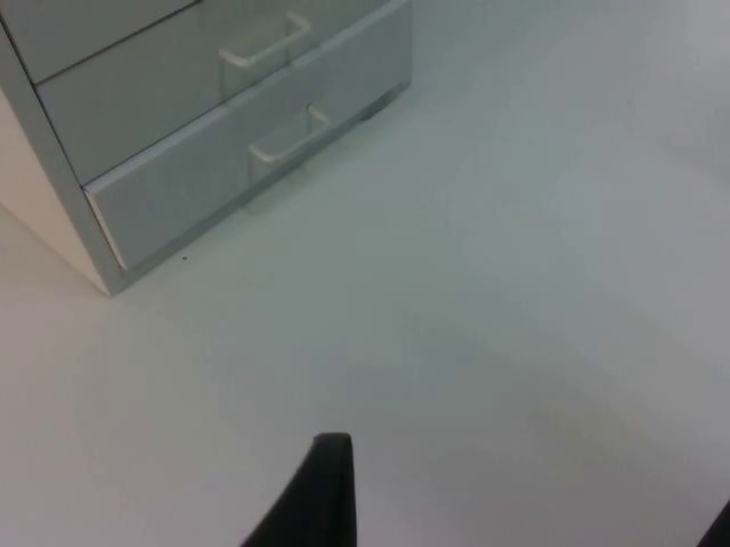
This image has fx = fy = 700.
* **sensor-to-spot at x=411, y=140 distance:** 625 millimeters
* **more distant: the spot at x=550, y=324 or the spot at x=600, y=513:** The spot at x=550, y=324
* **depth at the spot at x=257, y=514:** 406 millimeters
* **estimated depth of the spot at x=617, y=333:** 480 millimeters
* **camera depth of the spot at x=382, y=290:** 513 millimeters
